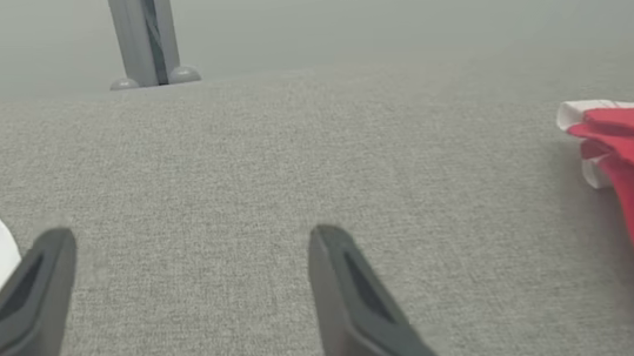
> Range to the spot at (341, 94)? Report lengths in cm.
36.1
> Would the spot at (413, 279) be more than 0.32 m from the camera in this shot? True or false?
False
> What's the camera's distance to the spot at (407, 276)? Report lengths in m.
0.227
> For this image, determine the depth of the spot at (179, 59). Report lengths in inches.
26.7
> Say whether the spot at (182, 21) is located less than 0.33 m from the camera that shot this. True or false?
False
